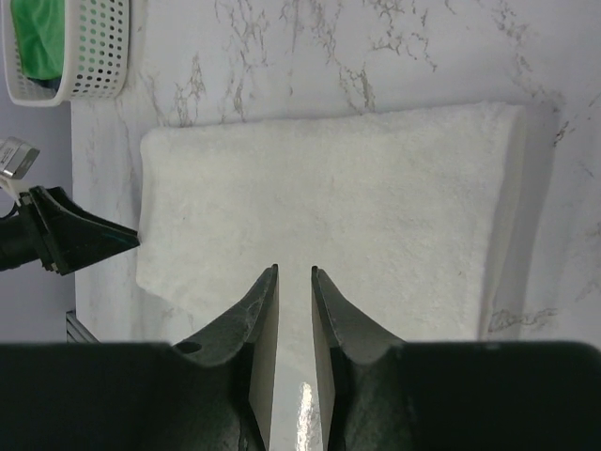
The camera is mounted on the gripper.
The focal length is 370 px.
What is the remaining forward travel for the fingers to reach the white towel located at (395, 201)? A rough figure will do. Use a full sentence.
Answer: In the pointing direction, the distance still to close between the jaws and the white towel located at (395, 201) is 8 centimetres.
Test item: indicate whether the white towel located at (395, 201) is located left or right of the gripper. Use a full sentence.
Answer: The white towel located at (395, 201) lies to the gripper's right.
